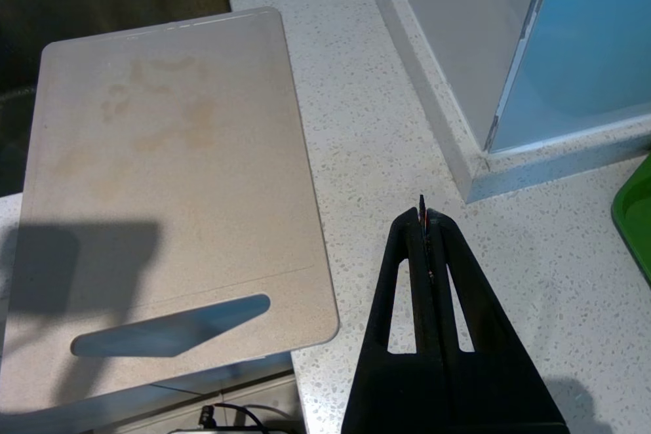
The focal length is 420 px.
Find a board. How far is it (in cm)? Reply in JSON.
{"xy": [160, 197], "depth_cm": 35.7}
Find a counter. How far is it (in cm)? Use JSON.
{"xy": [540, 289], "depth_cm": 32.9}
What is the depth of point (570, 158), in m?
0.351
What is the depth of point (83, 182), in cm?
36.1
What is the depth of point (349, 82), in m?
0.424
